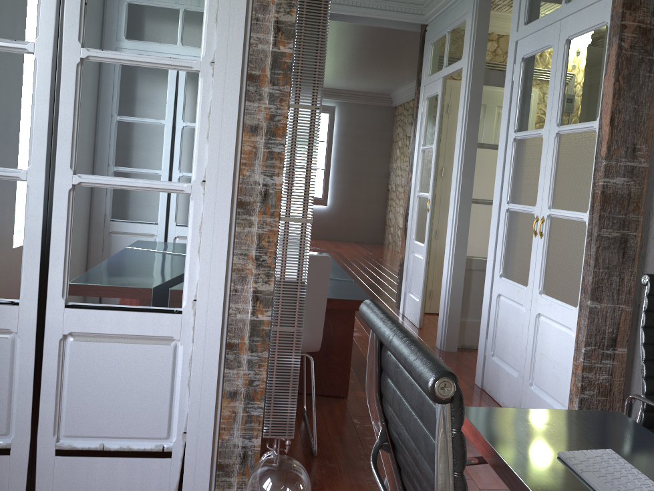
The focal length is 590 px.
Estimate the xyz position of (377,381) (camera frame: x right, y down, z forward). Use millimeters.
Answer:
(96, 257, 1138)

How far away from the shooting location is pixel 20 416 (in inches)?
83.1

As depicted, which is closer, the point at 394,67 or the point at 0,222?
the point at 0,222

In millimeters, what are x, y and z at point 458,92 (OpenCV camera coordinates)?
(1270, -1472, 5618)

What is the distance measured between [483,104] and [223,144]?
9.82 feet

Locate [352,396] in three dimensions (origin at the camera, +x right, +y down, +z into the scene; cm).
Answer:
(15, 87, 349)

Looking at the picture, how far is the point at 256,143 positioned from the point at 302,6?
502 mm

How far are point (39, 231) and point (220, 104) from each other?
76 centimetres

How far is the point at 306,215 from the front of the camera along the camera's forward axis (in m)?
2.11

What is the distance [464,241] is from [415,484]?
3.61 metres

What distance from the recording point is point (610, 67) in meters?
2.14

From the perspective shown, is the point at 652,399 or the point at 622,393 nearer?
the point at 652,399

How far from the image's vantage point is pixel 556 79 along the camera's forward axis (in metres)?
3.06

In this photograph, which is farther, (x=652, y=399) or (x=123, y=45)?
(x=123, y=45)

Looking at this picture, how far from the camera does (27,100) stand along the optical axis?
6.54ft

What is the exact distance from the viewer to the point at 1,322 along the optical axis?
206 centimetres

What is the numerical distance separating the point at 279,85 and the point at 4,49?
0.93 m

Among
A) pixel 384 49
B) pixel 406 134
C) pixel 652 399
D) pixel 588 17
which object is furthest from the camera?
pixel 406 134

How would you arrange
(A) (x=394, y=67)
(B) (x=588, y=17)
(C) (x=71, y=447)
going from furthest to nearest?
(A) (x=394, y=67) → (B) (x=588, y=17) → (C) (x=71, y=447)

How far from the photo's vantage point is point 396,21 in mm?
5747

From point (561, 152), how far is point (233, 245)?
1.84m

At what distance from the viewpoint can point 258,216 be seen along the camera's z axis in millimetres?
2107

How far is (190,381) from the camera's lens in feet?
7.09
